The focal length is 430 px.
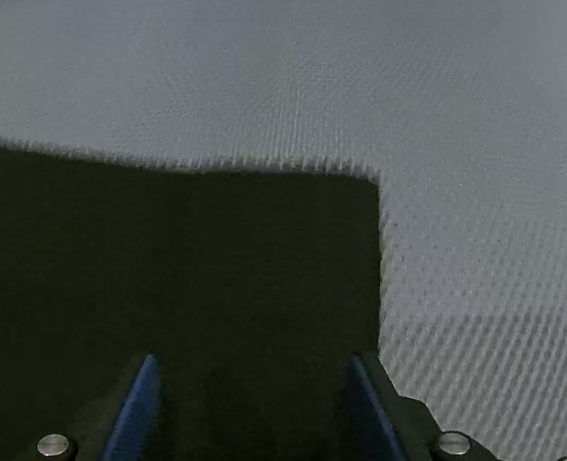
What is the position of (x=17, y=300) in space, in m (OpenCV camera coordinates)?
(-0.121, 0.031, 0.170)

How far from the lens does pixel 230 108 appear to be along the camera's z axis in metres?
0.235

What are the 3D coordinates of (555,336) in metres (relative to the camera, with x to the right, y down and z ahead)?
(0.117, 0.043, 0.155)

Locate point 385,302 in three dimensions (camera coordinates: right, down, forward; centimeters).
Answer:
(4.1, 2.8, 16.8)

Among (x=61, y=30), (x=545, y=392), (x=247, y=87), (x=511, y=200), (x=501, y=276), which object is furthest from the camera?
(x=61, y=30)

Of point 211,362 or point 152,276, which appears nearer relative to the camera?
point 211,362

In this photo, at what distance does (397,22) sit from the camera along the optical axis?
0.285 meters

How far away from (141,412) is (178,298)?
81mm

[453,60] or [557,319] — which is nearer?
[557,319]

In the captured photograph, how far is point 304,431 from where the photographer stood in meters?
0.138

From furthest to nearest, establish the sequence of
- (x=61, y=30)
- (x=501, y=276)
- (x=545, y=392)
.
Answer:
(x=61, y=30), (x=501, y=276), (x=545, y=392)

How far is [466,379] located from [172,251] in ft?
0.431

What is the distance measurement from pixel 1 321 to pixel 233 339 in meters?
0.109

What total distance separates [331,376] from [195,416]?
0.051 metres

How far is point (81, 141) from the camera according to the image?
228 millimetres

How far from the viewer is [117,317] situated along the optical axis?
16.6 cm

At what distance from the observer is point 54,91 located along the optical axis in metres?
0.259

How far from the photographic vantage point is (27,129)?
0.785 ft

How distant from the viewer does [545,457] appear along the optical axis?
0.128 metres

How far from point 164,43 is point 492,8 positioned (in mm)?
269

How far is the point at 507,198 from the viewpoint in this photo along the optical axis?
19.4 cm
